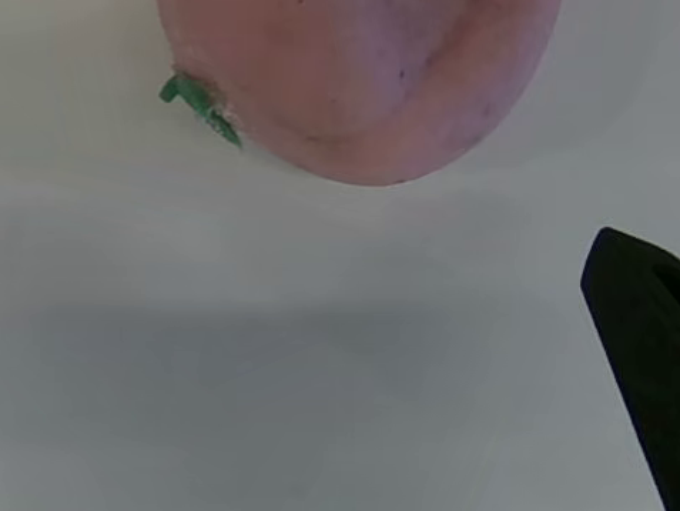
Prompt: Estimate, in the real 3D scene, the distance from the spot at x=201, y=294 to the spot at x=585, y=483. Measure in mm. Format: JSON
Response: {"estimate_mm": 120}

Prompt: Would you say the spot at x=137, y=221 sits under 440 mm away from the camera? Format: JSON
Response: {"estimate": true}

Prompt: Pick the nearer of the spot at x=585, y=483 and the spot at x=201, y=294. Format: JSON
Response: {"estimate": "spot at x=201, y=294"}

Prompt: Can you tell me which is farther away, the spot at x=277, y=451 or the spot at x=40, y=273? Format: JSON
Response: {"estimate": "spot at x=277, y=451"}

Prompt: The spot at x=137, y=221 from the spot at x=364, y=446, distance in mm? Format: JSON
Response: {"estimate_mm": 80}

Prompt: What's the camera depth reading for the spot at x=364, y=446 in mm? Format: JSON
Response: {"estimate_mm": 227}

Prompt: Kindly provide the distance between the spot at x=40, y=273 and the spot at x=73, y=99. Measure in mm. Format: JSON
Response: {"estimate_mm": 36}

